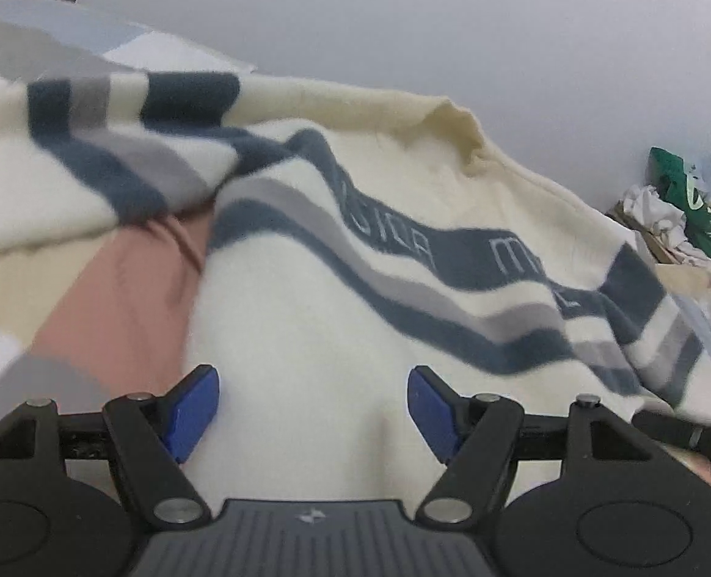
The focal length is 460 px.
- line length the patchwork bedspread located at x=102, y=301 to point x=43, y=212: 0.076 m
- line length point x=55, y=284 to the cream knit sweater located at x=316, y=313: 0.144 m
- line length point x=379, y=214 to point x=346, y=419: 0.242 m
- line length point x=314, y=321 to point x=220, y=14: 1.165 m
